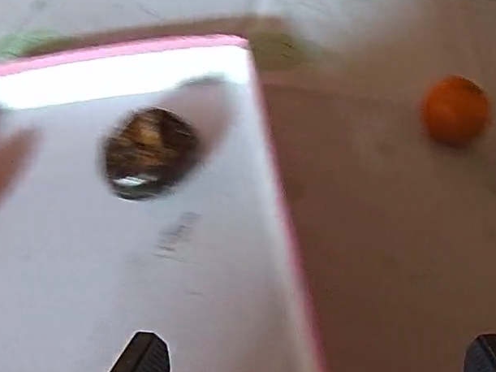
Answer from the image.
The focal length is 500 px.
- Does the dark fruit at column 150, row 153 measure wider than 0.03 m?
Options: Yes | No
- Yes
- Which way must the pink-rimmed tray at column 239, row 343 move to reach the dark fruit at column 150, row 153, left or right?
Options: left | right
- left
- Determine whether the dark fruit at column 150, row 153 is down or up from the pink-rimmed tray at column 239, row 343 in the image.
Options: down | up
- up
